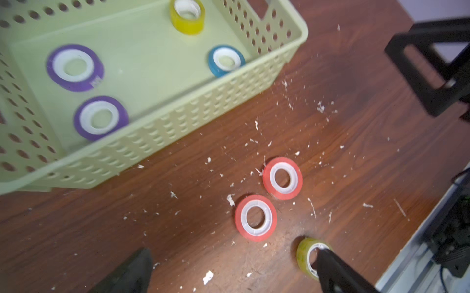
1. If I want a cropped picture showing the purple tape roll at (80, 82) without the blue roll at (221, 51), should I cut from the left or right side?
right
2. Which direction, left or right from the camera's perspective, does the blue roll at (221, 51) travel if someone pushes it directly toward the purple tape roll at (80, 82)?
left
